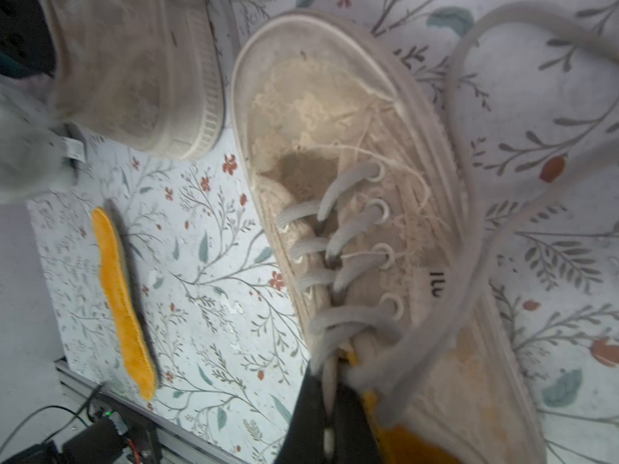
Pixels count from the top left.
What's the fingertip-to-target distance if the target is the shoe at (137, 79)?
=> I'd put it at 18.9 cm.
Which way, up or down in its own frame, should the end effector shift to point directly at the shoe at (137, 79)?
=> It's up.
